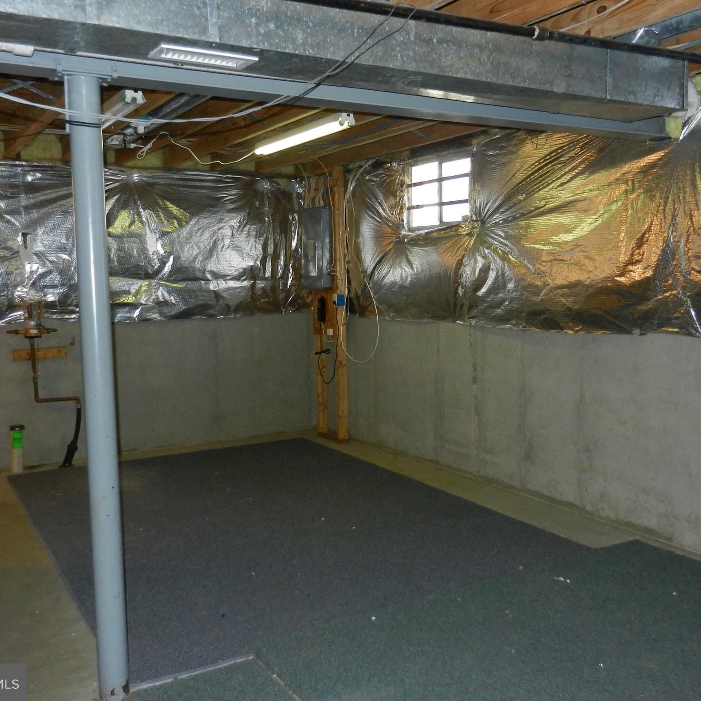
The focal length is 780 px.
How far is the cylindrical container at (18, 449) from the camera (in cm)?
607.7
